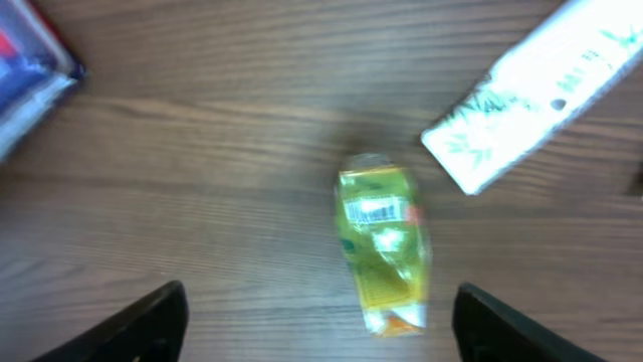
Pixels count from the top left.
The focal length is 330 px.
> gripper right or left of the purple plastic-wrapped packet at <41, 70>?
right
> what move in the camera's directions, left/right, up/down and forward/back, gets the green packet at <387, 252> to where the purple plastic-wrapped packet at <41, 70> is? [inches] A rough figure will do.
10 to the left, 5 up and 1 forward
